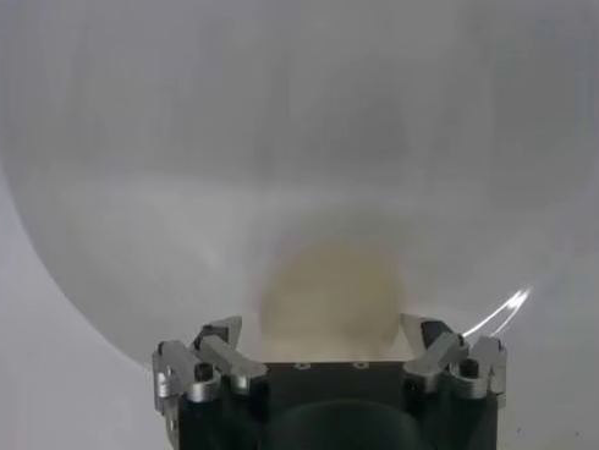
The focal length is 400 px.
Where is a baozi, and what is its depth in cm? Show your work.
Location: (331, 300)
Edges: (260, 301), (401, 301)
Span in pixels = 401 - 260 = 141 px
Real span ≈ 8.4 cm
Distance = focal length * real span / span in pixels = 400 * 8.4 / 141 = 23.8 cm
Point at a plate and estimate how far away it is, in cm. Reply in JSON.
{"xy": [155, 185], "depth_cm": 22.4}
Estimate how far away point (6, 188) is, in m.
0.224
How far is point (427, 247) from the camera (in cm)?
23.9
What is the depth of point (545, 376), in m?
0.264
